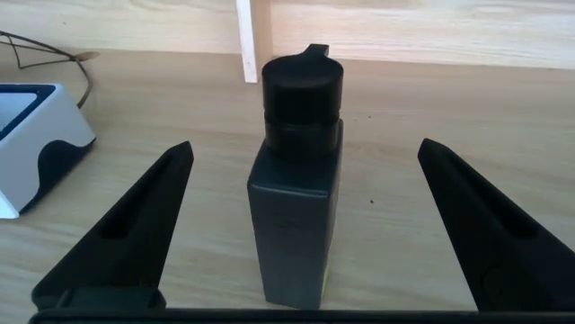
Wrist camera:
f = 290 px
Q1. Determine whether the point at (527, 277) or the point at (416, 104) is closer to the camera.
A1. point at (527, 277)

Q2. Depth check: is the point at (258, 216) in front of the point at (81, 164) from the camera's point of view? (Y/N)
A2. Y

Q3. Pick the farther one: the point at (511, 288) or the point at (357, 161).
A3. point at (357, 161)

Q4. Could you estimate how far the point at (413, 103) is from the camera in centimetres?
A4. 35.7

Q5. Could you tell me how far apart the point at (81, 164) and the point at (413, 103) really are in centimetres?
A5. 38.7

Q6. Compute the norm of the vector from the point at (258, 216) to the point at (511, 288). Answer in centimetres.
A6. 9.0

